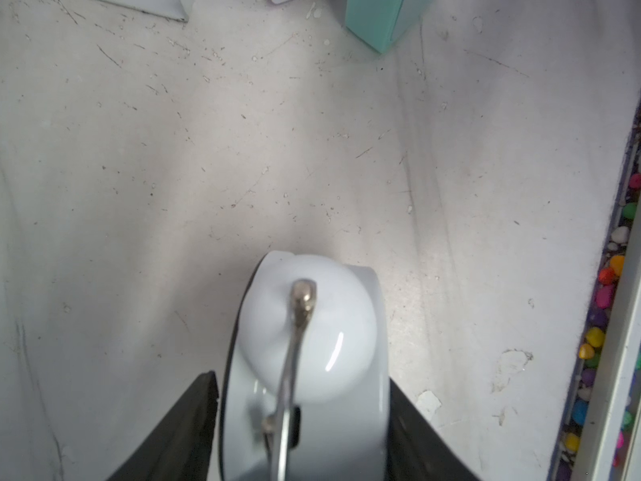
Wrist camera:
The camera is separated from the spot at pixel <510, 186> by eighteen centimetres.
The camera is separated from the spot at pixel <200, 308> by fifteen centimetres.
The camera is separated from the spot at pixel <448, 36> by eighteen centimetres.
